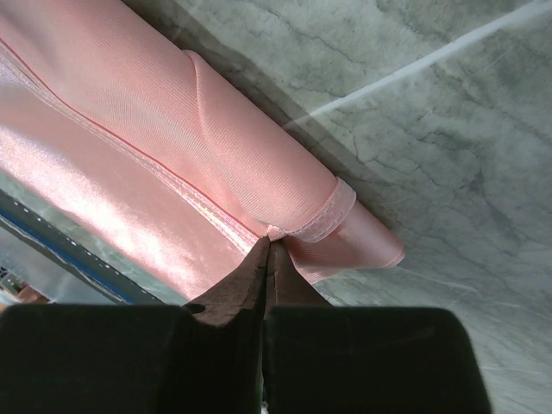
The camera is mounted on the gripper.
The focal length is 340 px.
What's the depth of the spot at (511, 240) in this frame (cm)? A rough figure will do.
About 10 centimeters.

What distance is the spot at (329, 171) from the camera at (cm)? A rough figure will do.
About 11 centimeters.

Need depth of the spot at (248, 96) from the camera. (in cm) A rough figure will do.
About 11 centimeters.

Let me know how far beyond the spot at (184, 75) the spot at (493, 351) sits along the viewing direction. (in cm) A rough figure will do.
About 4 centimeters.

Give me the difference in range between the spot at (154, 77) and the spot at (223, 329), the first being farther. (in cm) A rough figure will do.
About 6 centimeters.

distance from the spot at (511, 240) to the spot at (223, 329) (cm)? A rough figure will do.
About 9 centimeters.

